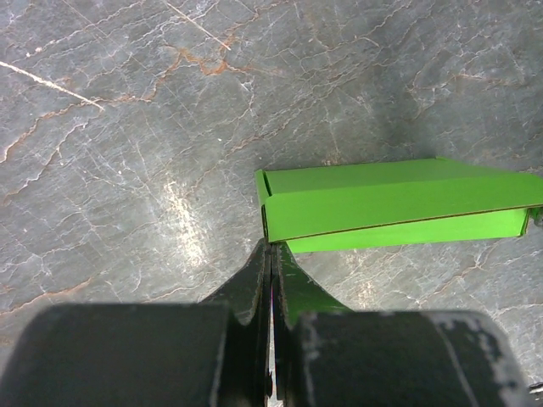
Along the camera's viewing axis, the point at (432, 27) is 21.8 centimeters out.
From the viewpoint of this photo, the point at (328, 212) is 13.2 centimeters away.
Relative to the camera, the point at (338, 181) sits at a depth of 16.6 centimeters.
From the lens, the point at (185, 194) is about 22.2 centimeters away.
The camera sees the point at (117, 222) at a depth of 22.2 centimeters.
Measured in 3D, the distance from the point at (338, 181) to the point at (328, 212) is 3.9 centimeters.
